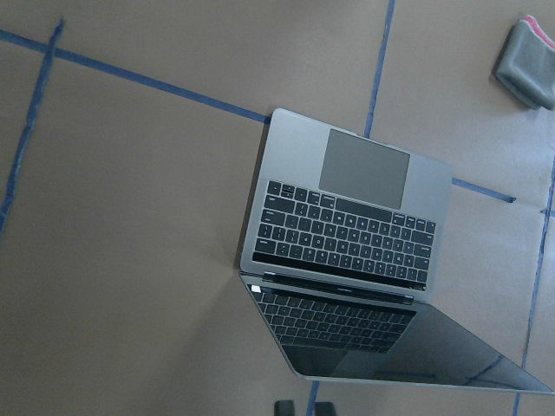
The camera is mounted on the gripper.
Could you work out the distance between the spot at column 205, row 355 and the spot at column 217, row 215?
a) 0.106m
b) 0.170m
b)

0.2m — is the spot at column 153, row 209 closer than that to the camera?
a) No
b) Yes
a)

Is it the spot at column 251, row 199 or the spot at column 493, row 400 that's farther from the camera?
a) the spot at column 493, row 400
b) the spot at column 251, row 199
a)

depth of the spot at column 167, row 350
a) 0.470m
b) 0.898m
a)

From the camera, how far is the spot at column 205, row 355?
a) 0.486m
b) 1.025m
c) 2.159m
a)

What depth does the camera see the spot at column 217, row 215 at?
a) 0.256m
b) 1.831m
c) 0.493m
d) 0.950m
c)

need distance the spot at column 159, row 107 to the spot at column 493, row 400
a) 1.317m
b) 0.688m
b)

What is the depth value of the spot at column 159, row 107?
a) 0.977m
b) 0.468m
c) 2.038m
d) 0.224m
b)

